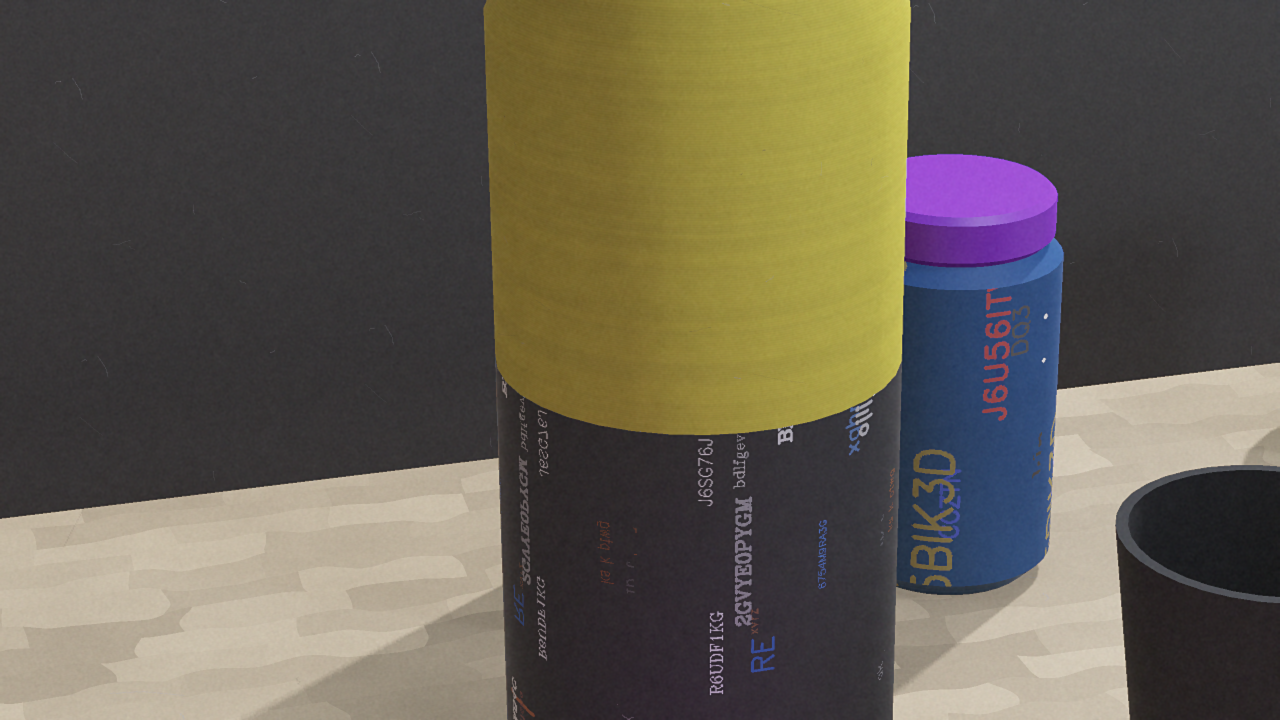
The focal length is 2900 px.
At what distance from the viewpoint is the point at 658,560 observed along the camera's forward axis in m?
0.600

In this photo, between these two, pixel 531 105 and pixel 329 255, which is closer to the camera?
pixel 531 105

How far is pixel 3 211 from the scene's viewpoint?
0.984 meters

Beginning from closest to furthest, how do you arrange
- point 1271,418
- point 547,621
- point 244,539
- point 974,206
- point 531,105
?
point 531,105, point 547,621, point 974,206, point 244,539, point 1271,418

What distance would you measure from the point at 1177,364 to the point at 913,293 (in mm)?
344

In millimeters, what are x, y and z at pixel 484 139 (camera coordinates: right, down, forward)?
(-55, -78, 1019)

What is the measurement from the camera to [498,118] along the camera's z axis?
0.590 m

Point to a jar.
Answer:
[977, 373]

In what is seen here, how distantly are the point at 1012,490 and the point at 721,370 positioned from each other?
275 millimetres

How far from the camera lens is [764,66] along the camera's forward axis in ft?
1.833

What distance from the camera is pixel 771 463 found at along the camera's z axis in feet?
1.944

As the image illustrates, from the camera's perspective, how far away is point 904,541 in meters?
0.844

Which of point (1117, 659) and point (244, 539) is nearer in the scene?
point (1117, 659)

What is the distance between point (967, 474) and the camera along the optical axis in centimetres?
83.2

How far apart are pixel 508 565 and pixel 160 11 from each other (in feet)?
1.305

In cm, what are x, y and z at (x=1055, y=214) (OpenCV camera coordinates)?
(11.8, -4.1, 82.5)

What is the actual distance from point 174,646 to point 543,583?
0.797ft

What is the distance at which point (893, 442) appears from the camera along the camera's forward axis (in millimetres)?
620
